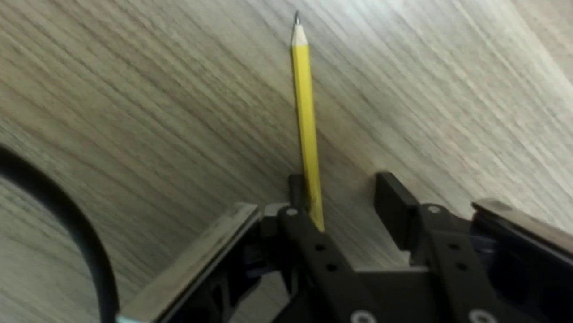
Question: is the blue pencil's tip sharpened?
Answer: yes, but the pencil is yellow

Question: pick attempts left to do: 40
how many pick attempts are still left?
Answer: there are 40 pick attempts left.

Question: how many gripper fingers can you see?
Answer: there are two gripper fingers in view.

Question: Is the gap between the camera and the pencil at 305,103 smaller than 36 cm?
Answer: Yes

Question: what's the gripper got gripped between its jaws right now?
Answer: nothing, the jaws are open

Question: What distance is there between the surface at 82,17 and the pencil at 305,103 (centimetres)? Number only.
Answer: 10.7

